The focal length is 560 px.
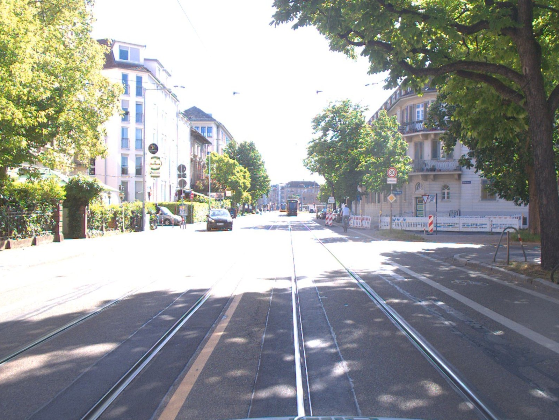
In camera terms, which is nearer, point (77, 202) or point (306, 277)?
point (306, 277)

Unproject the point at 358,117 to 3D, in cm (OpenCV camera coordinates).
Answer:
(750, -830, 5309)

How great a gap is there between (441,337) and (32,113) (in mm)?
16811

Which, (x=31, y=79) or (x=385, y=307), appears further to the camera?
(x=31, y=79)

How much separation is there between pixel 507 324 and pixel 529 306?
1.83 metres

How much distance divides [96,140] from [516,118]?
1602 cm

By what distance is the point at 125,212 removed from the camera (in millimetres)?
33092

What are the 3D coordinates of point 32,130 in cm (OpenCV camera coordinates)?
(-818, -252, 1907)

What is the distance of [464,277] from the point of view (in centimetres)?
1328

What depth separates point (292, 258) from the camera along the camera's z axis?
17.7 metres

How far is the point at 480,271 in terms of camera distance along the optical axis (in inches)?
586

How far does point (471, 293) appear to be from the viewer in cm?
1051

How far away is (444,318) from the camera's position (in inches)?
315

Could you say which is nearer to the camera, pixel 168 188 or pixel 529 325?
pixel 529 325

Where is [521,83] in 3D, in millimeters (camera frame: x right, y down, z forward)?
(5887, -2926, 13488)

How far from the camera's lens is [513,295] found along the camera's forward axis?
1041 centimetres

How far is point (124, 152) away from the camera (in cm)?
6008

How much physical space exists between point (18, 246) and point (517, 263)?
16.6 metres

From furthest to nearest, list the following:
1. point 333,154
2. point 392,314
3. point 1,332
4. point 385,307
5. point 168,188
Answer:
point 168,188, point 333,154, point 385,307, point 392,314, point 1,332

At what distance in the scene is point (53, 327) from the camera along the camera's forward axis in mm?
7544

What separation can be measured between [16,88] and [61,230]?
7865 mm

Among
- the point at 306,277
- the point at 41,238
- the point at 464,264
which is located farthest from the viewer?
the point at 41,238

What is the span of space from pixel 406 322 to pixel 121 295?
17.1 feet
